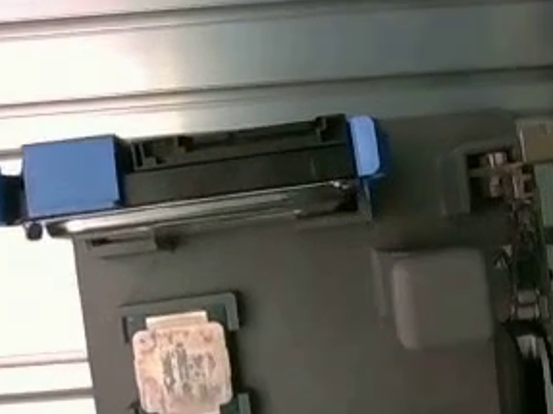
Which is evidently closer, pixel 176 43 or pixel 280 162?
pixel 280 162

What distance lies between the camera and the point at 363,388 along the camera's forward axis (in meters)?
0.356

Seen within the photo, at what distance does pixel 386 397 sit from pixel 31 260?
184mm

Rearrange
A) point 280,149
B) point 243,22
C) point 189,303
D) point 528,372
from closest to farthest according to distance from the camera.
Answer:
1. point 280,149
2. point 528,372
3. point 189,303
4. point 243,22

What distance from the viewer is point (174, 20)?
1.237ft

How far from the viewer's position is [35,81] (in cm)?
37.8

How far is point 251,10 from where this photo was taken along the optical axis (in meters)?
0.376

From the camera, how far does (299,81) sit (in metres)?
0.372

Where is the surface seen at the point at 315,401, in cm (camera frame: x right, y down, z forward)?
(1.8, 9.3, 35.7)

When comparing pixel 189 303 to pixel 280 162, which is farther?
pixel 189 303

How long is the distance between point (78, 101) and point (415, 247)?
17.8 cm

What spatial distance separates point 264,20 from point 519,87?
0.128 m

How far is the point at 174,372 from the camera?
0.348 metres

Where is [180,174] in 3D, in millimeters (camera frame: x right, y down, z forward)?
(-27, -9, 218)

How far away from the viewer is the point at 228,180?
0.217 metres

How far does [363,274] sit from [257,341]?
6.0 cm

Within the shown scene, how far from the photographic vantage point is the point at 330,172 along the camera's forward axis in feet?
0.707

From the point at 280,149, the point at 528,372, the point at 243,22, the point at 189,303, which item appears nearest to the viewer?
the point at 280,149

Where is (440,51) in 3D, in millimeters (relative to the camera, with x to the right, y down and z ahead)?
(80, -76, 371)

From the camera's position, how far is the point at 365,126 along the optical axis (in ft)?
0.677

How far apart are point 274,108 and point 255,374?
0.128 metres

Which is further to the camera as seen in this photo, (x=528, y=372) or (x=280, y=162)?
(x=528, y=372)

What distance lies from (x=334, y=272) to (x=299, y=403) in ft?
0.212
